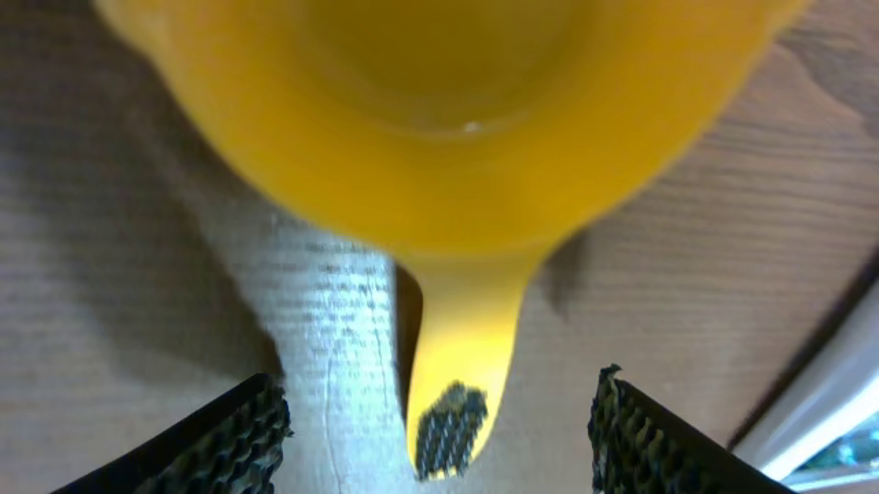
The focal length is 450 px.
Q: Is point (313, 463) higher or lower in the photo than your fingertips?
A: Lower.
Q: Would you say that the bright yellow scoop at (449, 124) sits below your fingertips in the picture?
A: No.
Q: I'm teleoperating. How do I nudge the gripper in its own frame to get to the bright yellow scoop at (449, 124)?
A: 0.1 inches to the right, then 2.3 inches up, then 0.2 inches forward.
